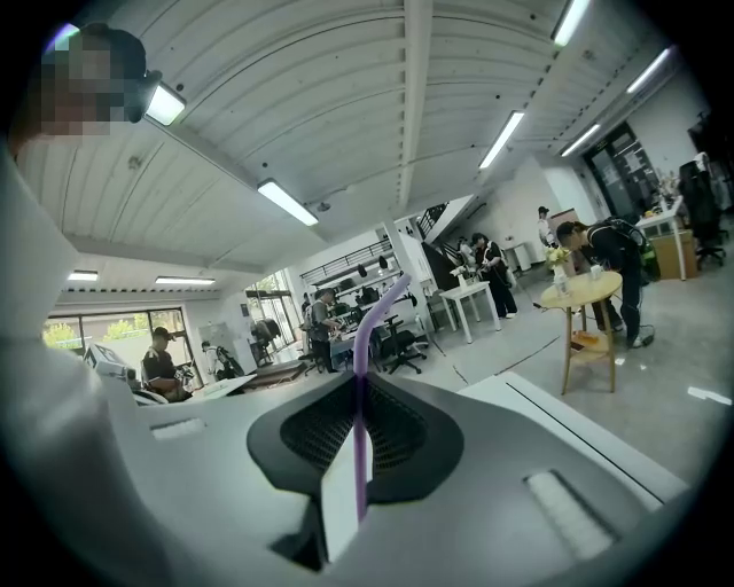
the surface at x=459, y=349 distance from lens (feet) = 7
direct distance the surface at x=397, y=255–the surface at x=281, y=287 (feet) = 11
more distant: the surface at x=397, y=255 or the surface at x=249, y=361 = surface at x=249, y=361
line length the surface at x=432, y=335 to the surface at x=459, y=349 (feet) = 3
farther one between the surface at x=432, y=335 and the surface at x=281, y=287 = surface at x=281, y=287
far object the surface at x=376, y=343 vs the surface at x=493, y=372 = surface at x=376, y=343
